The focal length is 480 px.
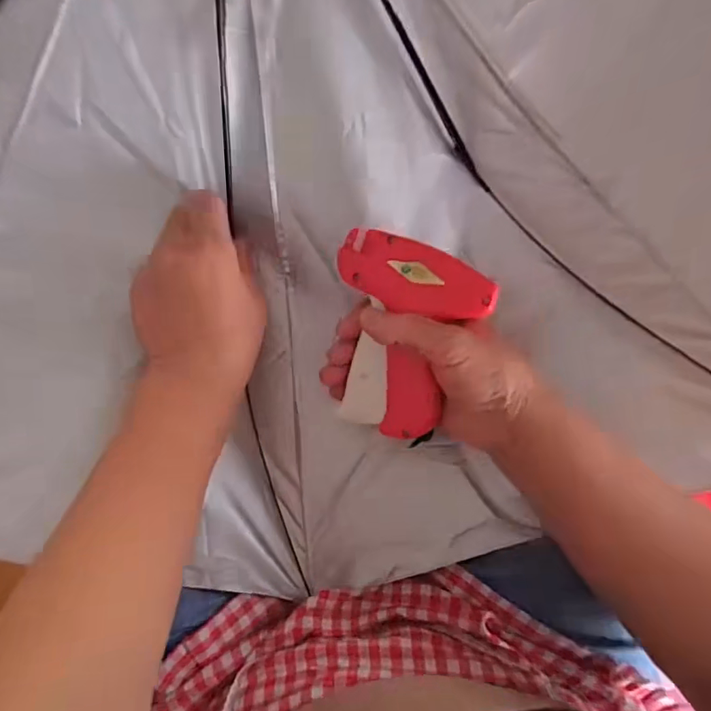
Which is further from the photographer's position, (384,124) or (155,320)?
(384,124)

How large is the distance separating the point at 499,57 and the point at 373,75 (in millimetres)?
73

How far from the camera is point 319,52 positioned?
304mm

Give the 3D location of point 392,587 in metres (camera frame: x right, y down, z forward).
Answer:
(0.025, 0.168, 0.330)

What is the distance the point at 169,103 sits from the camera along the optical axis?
1.022 ft

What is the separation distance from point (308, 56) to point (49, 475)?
31.4 cm

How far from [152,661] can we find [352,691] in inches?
4.60

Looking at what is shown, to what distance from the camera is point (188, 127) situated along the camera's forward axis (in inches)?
12.59

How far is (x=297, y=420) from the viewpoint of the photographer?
36.2 centimetres

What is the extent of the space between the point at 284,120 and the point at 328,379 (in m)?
0.163

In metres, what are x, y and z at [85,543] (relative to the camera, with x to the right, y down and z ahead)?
(-0.141, 0.098, 0.231)

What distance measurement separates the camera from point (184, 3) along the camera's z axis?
291 mm

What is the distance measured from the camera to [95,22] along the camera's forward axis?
0.938 feet

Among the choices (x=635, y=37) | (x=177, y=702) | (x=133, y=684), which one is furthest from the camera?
(x=635, y=37)

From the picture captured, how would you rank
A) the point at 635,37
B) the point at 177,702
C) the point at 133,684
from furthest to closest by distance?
the point at 635,37 → the point at 177,702 → the point at 133,684

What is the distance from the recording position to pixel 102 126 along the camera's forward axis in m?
0.313

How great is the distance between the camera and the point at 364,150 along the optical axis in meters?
0.322

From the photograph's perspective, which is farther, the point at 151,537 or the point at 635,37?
the point at 635,37

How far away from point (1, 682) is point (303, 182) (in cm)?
31.5

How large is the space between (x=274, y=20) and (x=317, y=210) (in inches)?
4.02

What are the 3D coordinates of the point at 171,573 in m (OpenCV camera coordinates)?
(-0.107, 0.127, 0.258)

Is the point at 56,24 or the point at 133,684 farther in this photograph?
the point at 56,24

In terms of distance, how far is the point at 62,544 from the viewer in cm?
22.7
